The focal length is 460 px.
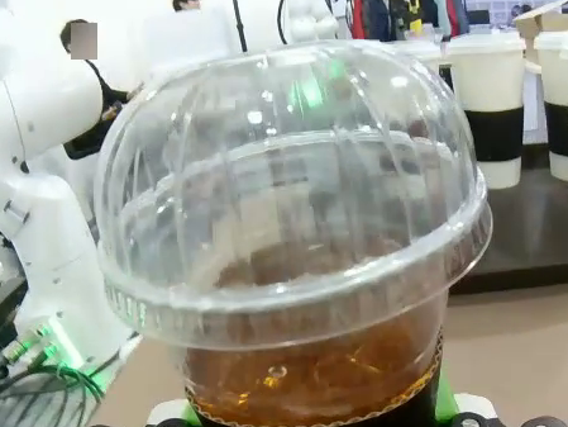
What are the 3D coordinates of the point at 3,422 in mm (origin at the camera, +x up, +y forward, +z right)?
(-276, 500, -393)

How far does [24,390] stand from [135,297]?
2.070ft

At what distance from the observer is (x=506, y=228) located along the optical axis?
40.2cm

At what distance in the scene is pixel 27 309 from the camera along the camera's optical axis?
1.859ft

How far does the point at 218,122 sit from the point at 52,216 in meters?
0.516

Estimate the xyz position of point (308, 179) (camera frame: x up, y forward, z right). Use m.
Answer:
(0.006, 0.081, 0.004)

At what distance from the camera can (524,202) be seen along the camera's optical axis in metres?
0.441

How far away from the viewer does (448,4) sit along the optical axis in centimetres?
344.7

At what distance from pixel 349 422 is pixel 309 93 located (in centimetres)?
6.6

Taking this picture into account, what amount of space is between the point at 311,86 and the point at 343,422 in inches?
2.65

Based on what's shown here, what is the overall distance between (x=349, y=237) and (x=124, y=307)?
4.6cm

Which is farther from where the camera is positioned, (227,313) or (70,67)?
(70,67)

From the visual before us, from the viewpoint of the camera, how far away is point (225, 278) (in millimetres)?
80

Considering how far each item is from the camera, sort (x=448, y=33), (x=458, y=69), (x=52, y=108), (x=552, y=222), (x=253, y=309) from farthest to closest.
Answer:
(x=448, y=33)
(x=52, y=108)
(x=458, y=69)
(x=552, y=222)
(x=253, y=309)

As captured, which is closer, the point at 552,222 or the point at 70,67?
the point at 552,222

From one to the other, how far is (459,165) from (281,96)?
1.49 inches

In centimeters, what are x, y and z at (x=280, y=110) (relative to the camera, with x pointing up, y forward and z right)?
(1.9, 8.4, -0.1)

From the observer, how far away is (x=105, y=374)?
21.48 inches

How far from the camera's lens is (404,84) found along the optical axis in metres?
0.088

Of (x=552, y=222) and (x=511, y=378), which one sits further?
(x=552, y=222)

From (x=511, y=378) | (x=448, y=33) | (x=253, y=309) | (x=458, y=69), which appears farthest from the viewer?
(x=448, y=33)

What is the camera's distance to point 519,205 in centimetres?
43.7

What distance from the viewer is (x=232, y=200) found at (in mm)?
82
